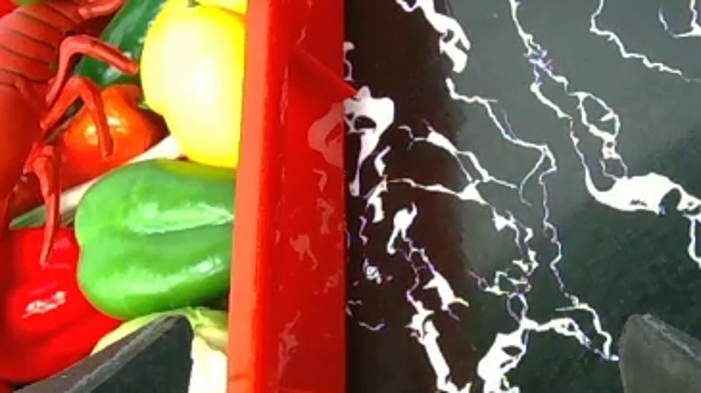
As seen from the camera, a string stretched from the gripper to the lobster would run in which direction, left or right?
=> left
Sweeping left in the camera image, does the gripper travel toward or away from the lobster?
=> toward
